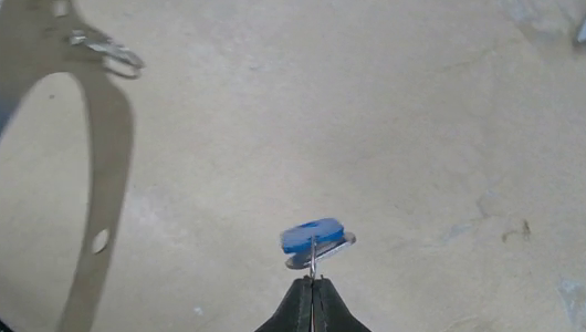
* **estimated depth of the point at (551,61) (mm):** 264
* **camera range to the point at (93,23) (mm):** 314
* **3D distance between the point at (179,49) and the point at (93,23) (mm):** 60
